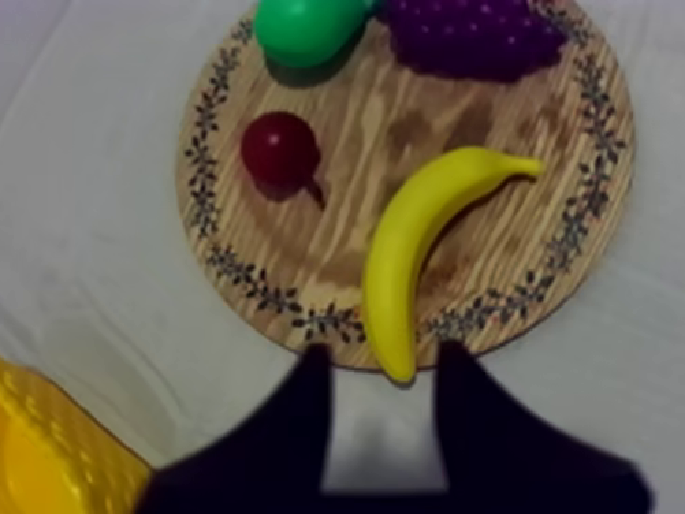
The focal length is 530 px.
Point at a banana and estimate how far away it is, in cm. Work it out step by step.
Position in the image: (416, 239)
Edge pixels: (368, 342), (490, 149)
Apparent size = sqrt((490 - 368)^2 + (342 - 149)^2) = 228 px
Physical size ≈ 14.0 cm
Depth = focal length * physical size / apparent size = 530 * 14.0 / 228 = 32.5 cm
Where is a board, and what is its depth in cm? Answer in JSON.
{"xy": [505, 267], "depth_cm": 32.1}
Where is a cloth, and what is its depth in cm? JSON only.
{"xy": [81, 233], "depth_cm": 41.8}
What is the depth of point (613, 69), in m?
0.33
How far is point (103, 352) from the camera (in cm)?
39.0
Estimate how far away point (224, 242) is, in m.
0.36
